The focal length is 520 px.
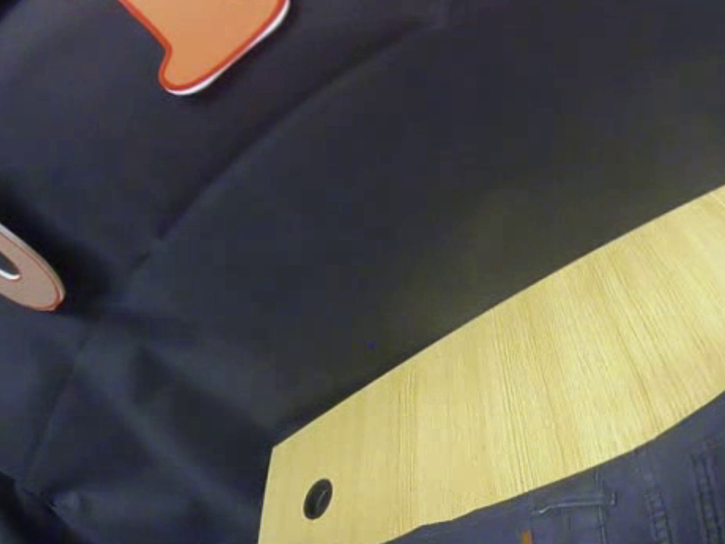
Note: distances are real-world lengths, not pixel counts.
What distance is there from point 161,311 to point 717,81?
0.600m

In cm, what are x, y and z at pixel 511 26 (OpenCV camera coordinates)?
(8.3, -21.2, 33.1)

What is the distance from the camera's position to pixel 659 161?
0.399 metres

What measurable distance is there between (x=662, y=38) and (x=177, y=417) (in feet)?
2.452

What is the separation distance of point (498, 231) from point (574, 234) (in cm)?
7.6

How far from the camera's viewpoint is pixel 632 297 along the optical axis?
1.350ft

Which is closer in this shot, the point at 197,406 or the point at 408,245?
the point at 408,245

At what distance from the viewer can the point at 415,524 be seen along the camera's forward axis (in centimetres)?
40.2

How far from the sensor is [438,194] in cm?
44.2

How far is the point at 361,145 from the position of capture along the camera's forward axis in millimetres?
411

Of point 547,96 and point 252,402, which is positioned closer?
point 547,96

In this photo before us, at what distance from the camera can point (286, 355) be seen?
1.976ft

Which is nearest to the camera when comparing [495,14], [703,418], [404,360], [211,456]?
[703,418]

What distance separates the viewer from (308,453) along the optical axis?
0.643 metres

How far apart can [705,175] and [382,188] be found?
0.302 metres

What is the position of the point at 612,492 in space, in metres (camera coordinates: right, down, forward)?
(0.139, 0.145, 0.241)

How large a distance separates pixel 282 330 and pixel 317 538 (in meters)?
0.261

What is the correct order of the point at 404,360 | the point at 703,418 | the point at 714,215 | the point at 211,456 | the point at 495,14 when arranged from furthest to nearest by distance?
the point at 211,456 → the point at 404,360 → the point at 714,215 → the point at 495,14 → the point at 703,418

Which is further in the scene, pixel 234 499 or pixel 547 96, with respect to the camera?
pixel 234 499

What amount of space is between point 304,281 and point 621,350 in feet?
1.028

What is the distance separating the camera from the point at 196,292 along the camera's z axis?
0.532 m

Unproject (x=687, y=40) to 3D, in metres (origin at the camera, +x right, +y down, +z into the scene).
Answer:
(0.221, -0.232, 0.313)

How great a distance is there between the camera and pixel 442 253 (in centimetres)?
49.0
